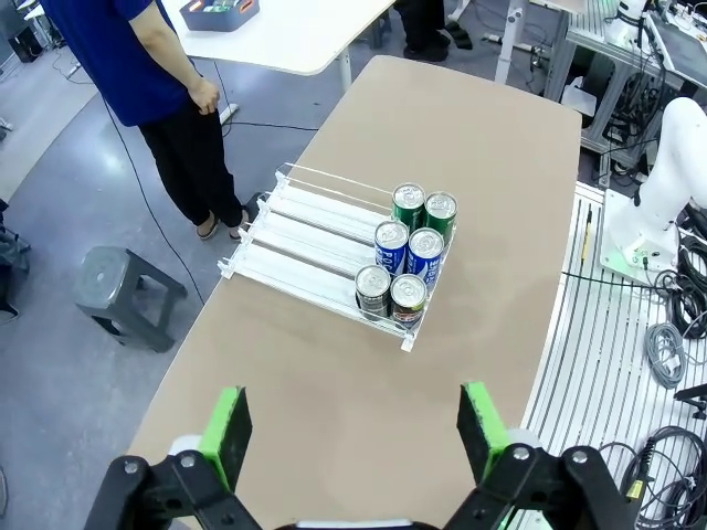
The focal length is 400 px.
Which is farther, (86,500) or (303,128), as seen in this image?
(303,128)

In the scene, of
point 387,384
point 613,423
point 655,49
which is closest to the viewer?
point 387,384

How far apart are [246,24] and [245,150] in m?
0.978

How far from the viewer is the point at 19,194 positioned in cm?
218.8

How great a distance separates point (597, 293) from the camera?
0.802 metres

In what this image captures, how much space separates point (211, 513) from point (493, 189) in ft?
2.638

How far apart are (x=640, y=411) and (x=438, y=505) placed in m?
0.513

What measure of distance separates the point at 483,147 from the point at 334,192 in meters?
0.351

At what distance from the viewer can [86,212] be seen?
2006mm

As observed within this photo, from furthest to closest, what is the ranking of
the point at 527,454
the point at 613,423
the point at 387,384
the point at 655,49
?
the point at 655,49 → the point at 613,423 → the point at 387,384 → the point at 527,454

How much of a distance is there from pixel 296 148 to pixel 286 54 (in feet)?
3.403

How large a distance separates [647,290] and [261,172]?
183.3 centimetres

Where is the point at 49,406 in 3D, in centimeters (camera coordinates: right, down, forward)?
(-150.6, 68.4, 146.8)

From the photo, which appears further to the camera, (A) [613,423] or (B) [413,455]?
(A) [613,423]

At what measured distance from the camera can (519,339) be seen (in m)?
0.640

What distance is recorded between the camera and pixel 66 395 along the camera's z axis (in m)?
1.498

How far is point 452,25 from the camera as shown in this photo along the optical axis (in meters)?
2.455

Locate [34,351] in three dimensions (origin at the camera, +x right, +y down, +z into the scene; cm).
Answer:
(-170.3, 44.3, 160.1)

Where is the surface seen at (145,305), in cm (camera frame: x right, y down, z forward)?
(-97.5, 17.2, 168.1)

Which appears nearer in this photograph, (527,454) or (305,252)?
(527,454)

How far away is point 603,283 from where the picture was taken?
81.0 centimetres

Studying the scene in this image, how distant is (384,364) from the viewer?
64.0 cm

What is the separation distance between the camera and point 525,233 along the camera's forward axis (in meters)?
0.730
